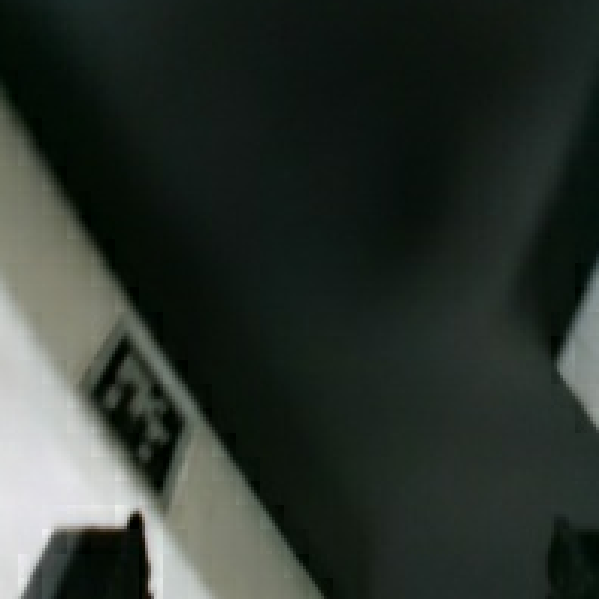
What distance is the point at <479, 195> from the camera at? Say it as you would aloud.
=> Twelve centimetres
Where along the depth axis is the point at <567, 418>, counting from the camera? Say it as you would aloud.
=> Thirteen centimetres
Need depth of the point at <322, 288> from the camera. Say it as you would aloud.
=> Twelve centimetres
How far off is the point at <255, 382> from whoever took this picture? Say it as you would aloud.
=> Thirteen centimetres
